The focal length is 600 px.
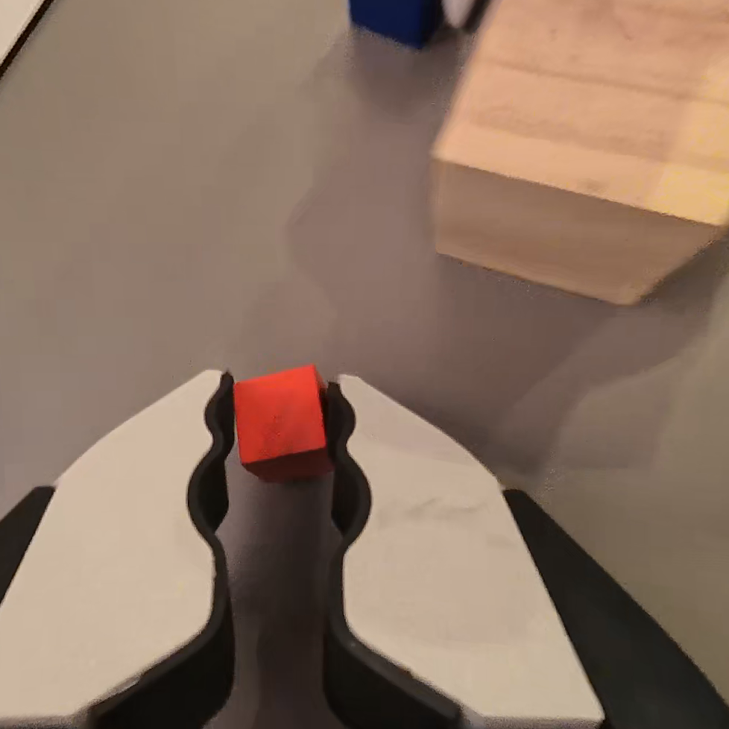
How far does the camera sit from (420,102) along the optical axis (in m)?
0.189

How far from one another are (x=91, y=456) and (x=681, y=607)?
12.9 centimetres

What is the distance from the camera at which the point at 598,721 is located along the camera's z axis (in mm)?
63

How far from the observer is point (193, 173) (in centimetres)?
18.4

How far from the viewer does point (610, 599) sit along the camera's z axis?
3.06 inches

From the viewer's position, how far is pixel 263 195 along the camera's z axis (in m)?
0.180

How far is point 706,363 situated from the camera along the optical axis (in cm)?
15.8

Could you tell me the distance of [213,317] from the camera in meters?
0.167

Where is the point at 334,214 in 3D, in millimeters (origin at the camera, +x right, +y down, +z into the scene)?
(-11, -41, 177)

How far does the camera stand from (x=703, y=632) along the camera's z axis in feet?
0.448

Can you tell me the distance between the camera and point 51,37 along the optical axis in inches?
8.09

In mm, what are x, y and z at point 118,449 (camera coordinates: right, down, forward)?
(-42, 15, 95)

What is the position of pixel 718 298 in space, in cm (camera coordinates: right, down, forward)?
(8.3, -1.4, 16.4)
